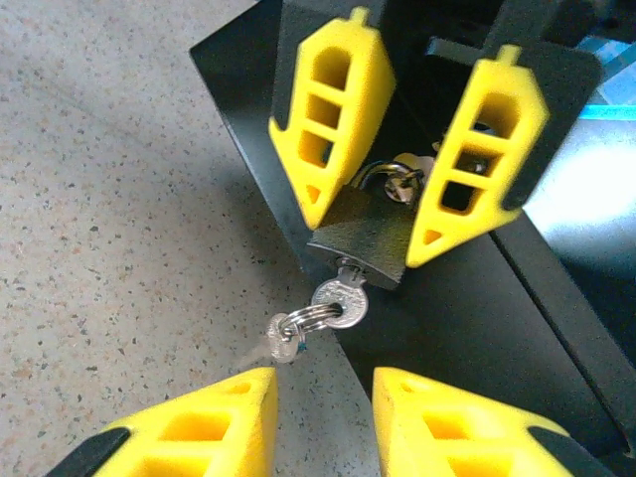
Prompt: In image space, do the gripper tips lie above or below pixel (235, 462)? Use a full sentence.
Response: The gripper tips appear above pixel (235, 462) in the picture.

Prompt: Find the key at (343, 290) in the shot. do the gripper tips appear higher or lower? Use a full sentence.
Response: The gripper tips are lower in the shot.

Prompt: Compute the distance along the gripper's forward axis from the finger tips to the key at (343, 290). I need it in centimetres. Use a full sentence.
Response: The axial distance from the jaws to the key at (343, 290) is 3.9 cm.

